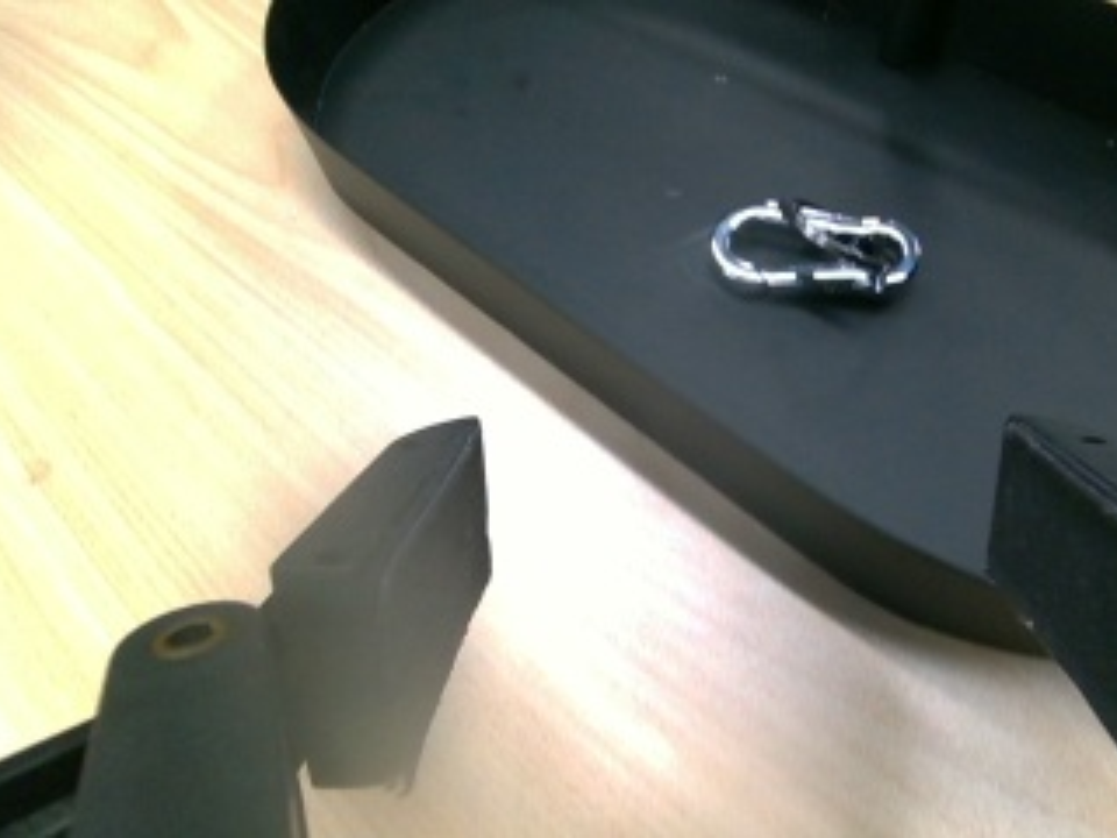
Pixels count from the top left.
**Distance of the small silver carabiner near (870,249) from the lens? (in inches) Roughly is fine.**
about 7 inches

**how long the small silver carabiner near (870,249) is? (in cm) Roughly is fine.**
about 5 centimeters

